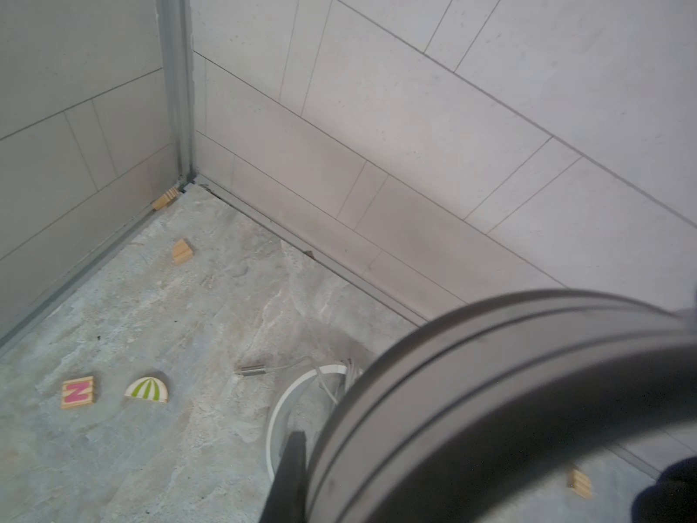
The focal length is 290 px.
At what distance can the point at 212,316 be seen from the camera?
42.0cm

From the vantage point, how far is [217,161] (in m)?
0.535

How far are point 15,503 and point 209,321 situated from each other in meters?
0.263

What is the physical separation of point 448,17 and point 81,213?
1.698 feet

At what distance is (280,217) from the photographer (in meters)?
0.574

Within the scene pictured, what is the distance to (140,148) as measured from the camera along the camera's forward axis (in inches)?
17.20

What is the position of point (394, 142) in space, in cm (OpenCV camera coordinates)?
(5.7, -14.5, 41.0)

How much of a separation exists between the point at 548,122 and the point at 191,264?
1.611 ft

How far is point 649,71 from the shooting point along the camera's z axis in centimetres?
30.3

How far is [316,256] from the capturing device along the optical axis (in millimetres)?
566

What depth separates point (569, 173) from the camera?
372 millimetres

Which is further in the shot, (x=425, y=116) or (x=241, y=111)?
(x=241, y=111)

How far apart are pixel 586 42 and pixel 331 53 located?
242 millimetres

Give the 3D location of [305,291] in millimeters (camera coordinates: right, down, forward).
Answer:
(-80, 52, 508)

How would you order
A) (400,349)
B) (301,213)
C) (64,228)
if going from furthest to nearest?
(301,213) → (64,228) → (400,349)

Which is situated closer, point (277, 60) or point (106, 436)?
point (106, 436)

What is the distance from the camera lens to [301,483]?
0.068 metres

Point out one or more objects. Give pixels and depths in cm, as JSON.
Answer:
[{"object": "little wooden block", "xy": [79, 392], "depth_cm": 29.6}]
